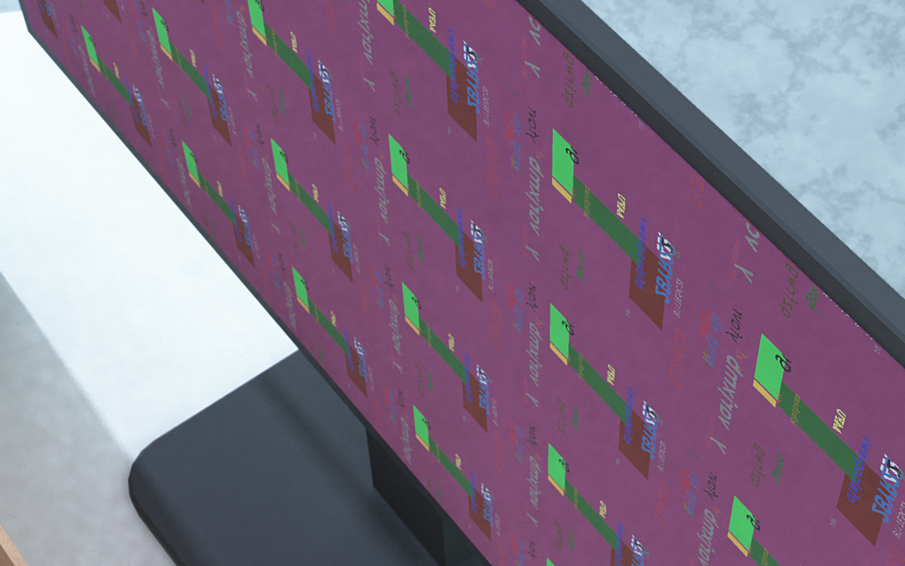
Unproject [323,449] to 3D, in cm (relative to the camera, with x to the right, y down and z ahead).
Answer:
(-5.9, 7.6, 93.3)

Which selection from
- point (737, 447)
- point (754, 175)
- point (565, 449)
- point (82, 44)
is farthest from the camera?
point (82, 44)

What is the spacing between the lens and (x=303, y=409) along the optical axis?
3.103 ft

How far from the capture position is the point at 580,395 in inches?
24.23

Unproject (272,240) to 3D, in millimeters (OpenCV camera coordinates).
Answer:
(-71, -17, 807)

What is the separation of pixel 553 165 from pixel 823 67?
1369 mm

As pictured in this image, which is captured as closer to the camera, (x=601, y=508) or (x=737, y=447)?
(x=737, y=447)

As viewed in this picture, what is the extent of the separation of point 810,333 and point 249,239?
40.1 centimetres

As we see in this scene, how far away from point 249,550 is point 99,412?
11.0 centimetres

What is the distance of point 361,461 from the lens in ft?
3.049

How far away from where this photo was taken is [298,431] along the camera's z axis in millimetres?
939

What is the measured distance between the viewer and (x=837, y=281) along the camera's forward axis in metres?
0.449

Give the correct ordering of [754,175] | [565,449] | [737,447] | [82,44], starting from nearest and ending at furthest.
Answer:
[754,175] < [737,447] < [565,449] < [82,44]

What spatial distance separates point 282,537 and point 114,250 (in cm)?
19.0

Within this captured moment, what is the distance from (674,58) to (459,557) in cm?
105.5

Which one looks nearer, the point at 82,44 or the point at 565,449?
the point at 565,449

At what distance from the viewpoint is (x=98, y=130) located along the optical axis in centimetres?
105.7

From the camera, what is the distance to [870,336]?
449 millimetres

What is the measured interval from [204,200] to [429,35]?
1.031 feet

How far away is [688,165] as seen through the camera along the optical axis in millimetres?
478

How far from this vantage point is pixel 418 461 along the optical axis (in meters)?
0.801

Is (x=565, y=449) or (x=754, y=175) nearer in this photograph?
(x=754, y=175)

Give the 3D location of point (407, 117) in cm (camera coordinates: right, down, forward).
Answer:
(-1.3, -4.9, 61.3)
